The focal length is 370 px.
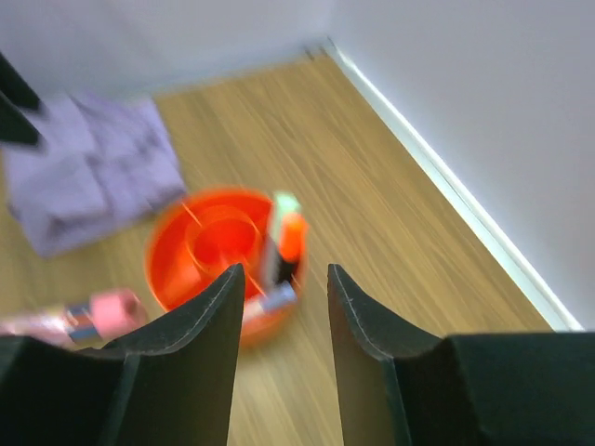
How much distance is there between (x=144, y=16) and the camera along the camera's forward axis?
1.713 feet

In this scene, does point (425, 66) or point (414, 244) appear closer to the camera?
point (414, 244)

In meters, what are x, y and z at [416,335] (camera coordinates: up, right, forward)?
(-0.023, 0.024, 0.076)

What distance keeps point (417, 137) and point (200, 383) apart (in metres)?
0.557

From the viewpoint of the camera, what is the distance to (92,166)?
17.26 inches

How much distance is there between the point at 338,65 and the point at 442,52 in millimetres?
197

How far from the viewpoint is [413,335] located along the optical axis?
0.076 m

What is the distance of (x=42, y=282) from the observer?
1.354ft

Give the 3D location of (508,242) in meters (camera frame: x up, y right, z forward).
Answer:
(-0.023, 0.278, 0.483)

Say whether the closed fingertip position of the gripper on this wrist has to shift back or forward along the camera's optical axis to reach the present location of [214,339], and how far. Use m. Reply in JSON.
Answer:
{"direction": "back", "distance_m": 0.053}

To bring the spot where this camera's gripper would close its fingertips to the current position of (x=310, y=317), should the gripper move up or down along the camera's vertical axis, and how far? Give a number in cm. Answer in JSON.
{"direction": "down", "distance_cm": 8.4}

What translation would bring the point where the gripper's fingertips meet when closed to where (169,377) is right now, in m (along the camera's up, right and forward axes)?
(-0.008, -0.017, -0.084)

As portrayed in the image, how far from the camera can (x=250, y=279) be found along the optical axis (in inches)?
13.52

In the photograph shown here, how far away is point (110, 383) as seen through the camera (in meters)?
0.048

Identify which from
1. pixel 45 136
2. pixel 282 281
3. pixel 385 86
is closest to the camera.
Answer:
pixel 282 281

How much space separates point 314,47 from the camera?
0.695 m

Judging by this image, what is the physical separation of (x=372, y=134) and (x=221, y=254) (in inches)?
12.29

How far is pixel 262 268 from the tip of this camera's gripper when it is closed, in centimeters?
20.6

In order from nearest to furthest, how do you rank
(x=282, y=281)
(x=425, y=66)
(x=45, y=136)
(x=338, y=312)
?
(x=338, y=312), (x=282, y=281), (x=45, y=136), (x=425, y=66)

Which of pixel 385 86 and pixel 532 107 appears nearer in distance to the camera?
pixel 532 107

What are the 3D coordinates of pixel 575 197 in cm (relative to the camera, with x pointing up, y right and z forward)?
(3.1, 30.7, 40.2)

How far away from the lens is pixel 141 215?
45.2 cm

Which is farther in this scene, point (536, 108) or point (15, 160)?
point (15, 160)

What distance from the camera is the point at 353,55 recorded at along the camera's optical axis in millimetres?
686

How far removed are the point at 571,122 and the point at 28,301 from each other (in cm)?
61.8

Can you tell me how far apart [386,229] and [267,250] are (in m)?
0.193

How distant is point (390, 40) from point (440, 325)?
0.449 meters
